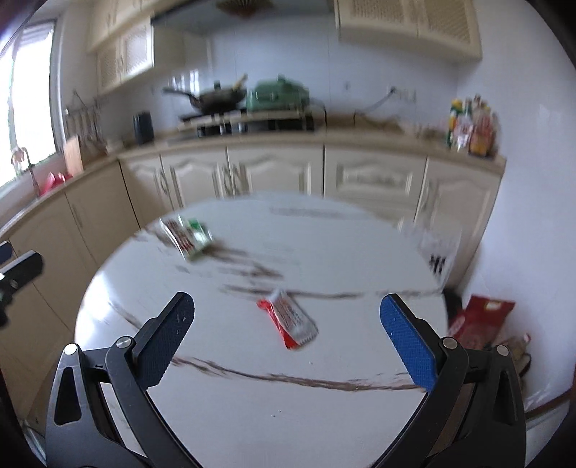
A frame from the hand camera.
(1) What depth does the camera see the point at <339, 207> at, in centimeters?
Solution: 46.4
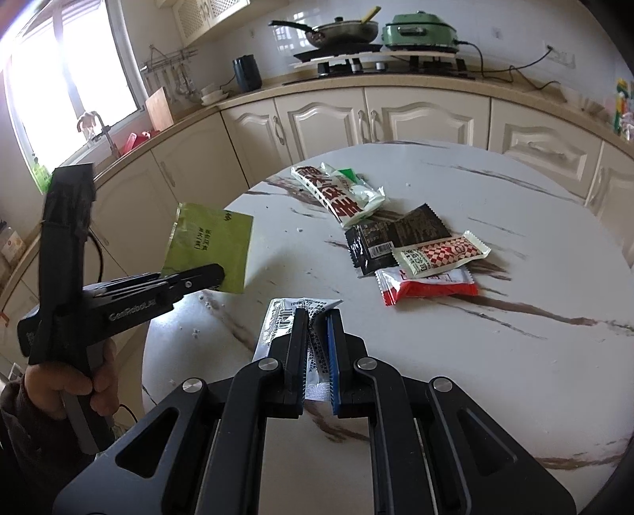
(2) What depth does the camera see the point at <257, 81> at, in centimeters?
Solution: 113.8
